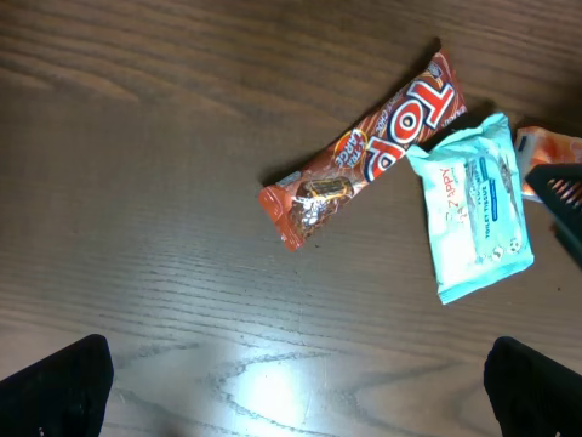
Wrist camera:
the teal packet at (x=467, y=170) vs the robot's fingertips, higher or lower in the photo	higher
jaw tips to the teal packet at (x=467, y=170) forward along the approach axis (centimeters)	20
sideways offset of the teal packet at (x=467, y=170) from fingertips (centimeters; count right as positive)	12
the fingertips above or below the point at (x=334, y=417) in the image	above
